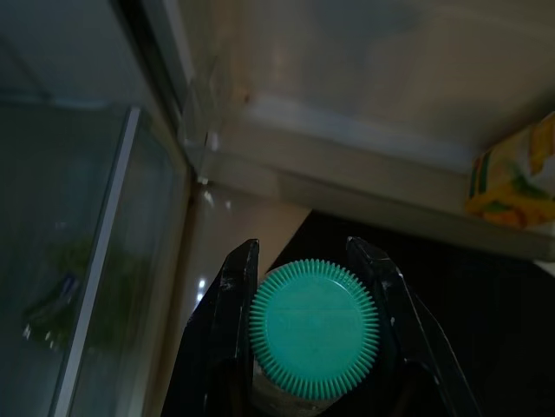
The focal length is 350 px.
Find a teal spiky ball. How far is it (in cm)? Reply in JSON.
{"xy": [315, 327], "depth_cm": 7.7}
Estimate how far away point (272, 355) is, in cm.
7.5
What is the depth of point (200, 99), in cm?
36.8
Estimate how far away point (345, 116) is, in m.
0.421
